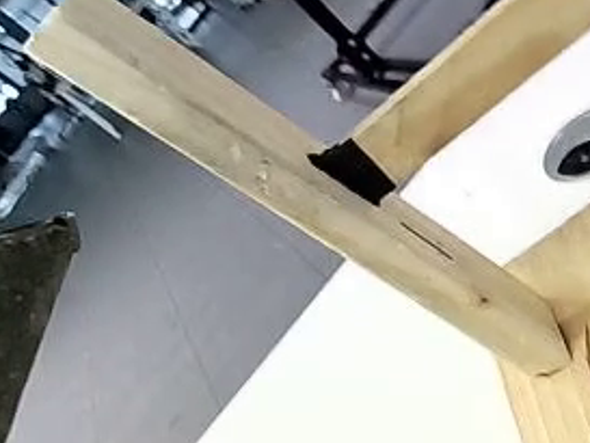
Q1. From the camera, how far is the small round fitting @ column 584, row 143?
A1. 32.0 centimeters

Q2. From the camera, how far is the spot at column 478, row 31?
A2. 18.6 centimeters

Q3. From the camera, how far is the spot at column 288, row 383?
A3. 39.2 centimeters

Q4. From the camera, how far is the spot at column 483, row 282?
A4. 22.7 centimeters

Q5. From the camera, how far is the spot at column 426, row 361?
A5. 31.6 centimeters

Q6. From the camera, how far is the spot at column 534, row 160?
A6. 34.2 centimeters

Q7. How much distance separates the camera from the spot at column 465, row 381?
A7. 29.1 centimeters

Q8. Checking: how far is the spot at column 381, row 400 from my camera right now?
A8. 32.5 centimeters

